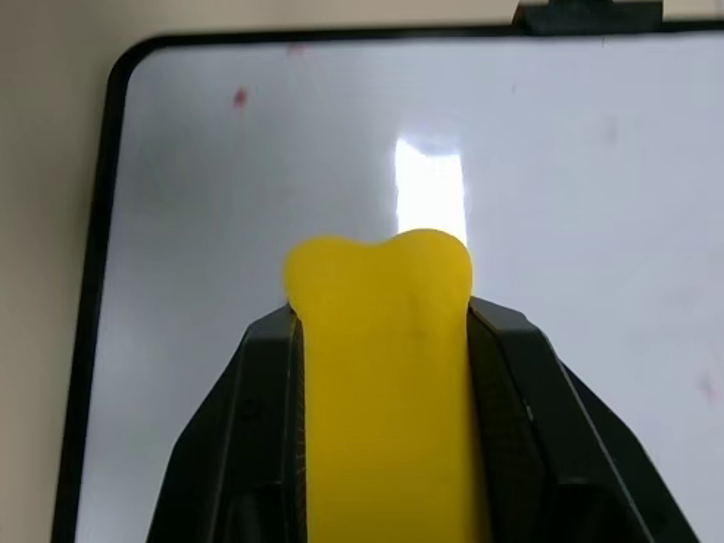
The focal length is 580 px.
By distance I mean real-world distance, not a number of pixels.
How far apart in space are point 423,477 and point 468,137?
75 mm

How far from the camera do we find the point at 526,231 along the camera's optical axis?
120 mm

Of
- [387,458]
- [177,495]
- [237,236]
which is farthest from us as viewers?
[237,236]

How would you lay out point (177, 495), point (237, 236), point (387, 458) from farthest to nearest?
point (237, 236), point (387, 458), point (177, 495)

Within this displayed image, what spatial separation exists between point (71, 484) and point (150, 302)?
36 millimetres

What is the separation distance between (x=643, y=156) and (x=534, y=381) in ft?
0.249

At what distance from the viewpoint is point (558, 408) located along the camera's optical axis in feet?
0.228

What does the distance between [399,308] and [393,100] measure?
5.6 centimetres

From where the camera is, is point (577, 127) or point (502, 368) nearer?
point (502, 368)

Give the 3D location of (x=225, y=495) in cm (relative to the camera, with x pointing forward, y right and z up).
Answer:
(5.9, -1.4, -2.3)

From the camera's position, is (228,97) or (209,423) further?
(228,97)

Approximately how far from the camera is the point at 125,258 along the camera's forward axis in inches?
4.48

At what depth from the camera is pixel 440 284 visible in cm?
9.5

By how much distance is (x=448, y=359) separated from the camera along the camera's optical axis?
8.9cm

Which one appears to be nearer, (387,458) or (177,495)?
(177,495)

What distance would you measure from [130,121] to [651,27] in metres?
0.119

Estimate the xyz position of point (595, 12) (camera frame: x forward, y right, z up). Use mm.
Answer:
(133, 52, 58)

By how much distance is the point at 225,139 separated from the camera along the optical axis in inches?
4.85

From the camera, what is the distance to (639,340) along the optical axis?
0.374 feet

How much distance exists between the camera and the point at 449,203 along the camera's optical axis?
0.400 ft

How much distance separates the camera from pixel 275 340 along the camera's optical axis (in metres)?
0.084

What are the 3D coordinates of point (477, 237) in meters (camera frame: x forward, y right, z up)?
(0.120, 0.023, 0.007)
